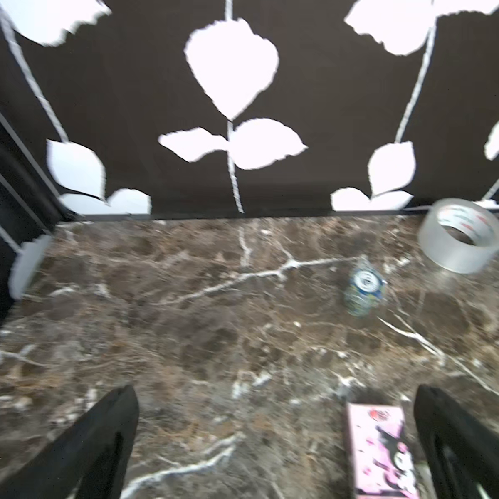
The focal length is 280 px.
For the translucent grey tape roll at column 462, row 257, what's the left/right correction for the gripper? Just about 0.250 metres to the right.
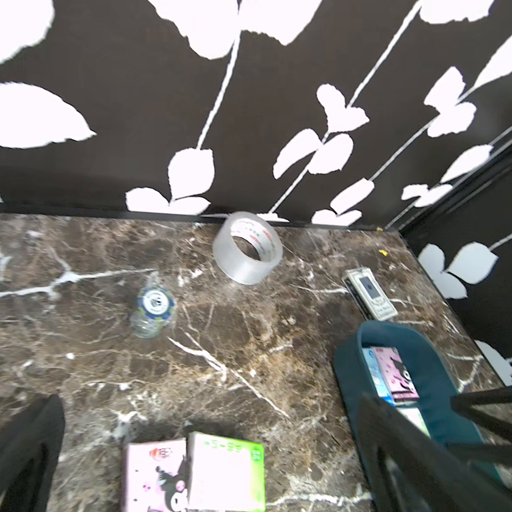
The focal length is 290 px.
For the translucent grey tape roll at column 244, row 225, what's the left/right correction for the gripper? Just about 0.047 metres to the right.
